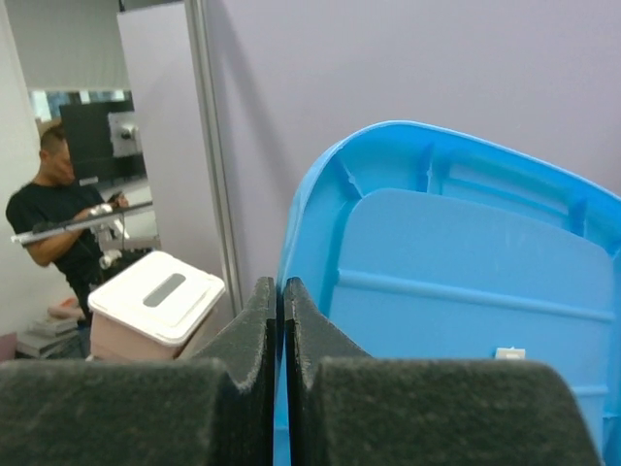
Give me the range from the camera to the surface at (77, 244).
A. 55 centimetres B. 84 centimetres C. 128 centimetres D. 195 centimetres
D.
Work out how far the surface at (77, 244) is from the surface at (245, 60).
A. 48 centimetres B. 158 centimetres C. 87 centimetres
B.
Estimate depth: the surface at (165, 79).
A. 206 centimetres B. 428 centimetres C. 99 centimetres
C.
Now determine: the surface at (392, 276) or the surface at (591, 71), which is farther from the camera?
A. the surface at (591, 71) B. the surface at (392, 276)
A.
